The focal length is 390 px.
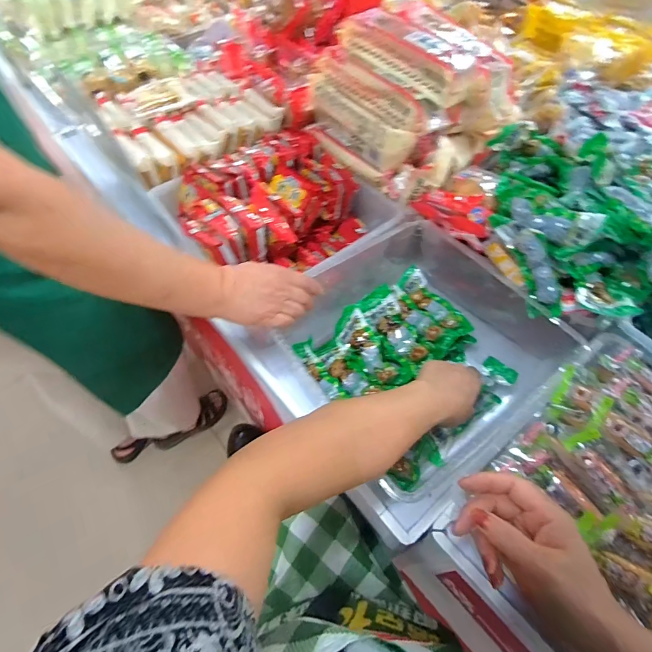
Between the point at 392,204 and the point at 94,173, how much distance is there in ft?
2.375

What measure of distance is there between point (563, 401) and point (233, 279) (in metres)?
0.391

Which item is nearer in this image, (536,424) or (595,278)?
(536,424)

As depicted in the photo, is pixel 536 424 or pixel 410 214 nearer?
pixel 536 424

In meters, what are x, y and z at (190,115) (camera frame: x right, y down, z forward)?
(-0.242, -0.375, 0.697)

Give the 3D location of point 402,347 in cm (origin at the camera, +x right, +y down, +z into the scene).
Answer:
(11.1, 3.1, 56.9)

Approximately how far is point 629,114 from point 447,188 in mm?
323

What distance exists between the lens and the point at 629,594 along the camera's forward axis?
0.351 meters

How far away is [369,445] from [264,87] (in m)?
0.689

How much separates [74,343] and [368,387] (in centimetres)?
50.0

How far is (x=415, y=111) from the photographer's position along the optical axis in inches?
21.35

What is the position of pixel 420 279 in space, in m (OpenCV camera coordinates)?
(0.150, -0.073, 0.622)

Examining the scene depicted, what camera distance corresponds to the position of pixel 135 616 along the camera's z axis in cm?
18.3

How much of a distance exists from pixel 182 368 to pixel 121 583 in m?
0.965

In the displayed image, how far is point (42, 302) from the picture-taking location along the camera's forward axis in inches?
23.64

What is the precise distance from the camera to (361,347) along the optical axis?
55.9 centimetres

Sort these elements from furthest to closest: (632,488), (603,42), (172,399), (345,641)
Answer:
(172,399)
(603,42)
(632,488)
(345,641)

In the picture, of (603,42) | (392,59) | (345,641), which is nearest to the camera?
(345,641)

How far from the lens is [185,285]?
0.439 m

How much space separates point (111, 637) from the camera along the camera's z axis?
176 millimetres

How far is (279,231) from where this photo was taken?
0.567 m

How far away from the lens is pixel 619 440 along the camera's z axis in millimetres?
387
